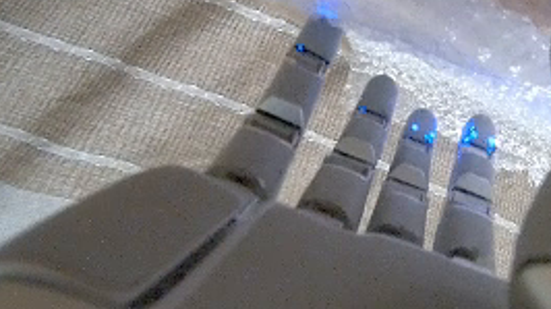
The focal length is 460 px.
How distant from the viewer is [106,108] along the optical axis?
637 mm

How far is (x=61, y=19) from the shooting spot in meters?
0.62

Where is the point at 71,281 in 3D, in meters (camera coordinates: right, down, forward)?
(-0.022, 0.013, 0.066)

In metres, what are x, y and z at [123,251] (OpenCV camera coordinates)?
(-0.018, 0.011, 0.069)

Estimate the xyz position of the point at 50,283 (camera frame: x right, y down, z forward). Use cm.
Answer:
(-2.4, 1.3, 6.6)

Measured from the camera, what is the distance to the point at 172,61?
0.62m

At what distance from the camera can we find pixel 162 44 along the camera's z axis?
0.62 m

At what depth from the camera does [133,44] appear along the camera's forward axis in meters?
0.62

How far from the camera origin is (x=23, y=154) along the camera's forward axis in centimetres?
65.8

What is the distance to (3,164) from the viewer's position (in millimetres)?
663

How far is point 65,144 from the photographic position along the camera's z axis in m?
0.65

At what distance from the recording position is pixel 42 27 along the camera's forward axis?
0.63m
